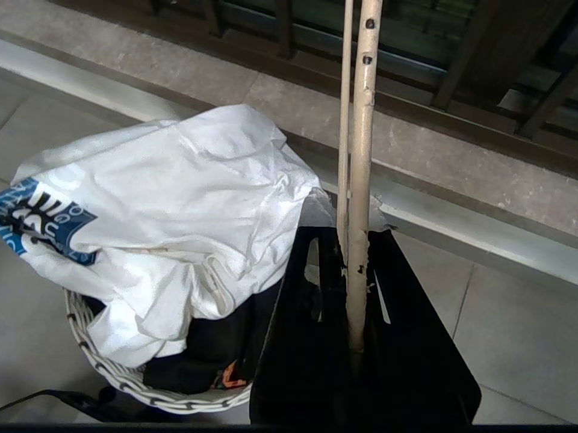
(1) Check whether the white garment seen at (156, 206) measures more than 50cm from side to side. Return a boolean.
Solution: false
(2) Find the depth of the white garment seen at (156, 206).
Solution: Its depth is about 48.7cm.
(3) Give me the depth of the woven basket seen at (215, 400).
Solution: 44.1cm or so.
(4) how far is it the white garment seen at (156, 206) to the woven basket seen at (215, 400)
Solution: It's about 24.1cm.
